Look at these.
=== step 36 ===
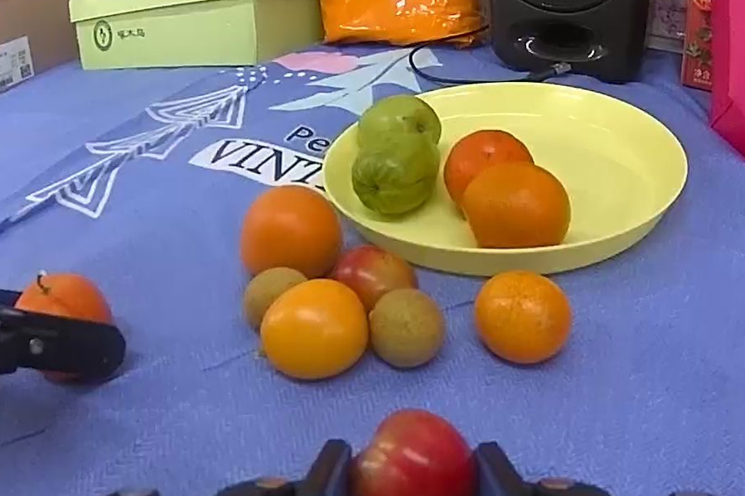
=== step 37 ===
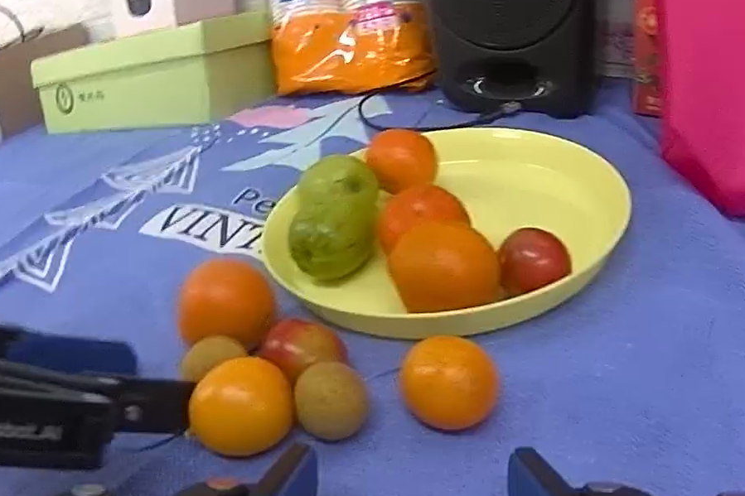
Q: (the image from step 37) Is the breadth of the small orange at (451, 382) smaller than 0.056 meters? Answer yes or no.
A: Yes.
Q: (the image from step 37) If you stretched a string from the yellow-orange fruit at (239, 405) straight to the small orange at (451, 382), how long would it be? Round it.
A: 0.07 meters.
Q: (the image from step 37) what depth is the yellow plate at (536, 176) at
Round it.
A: 0.35 meters.
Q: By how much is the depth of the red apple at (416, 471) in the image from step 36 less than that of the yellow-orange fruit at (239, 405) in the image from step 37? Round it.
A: 0.06 meters.
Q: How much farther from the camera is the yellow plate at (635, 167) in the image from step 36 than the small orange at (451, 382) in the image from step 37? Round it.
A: 0.12 meters.
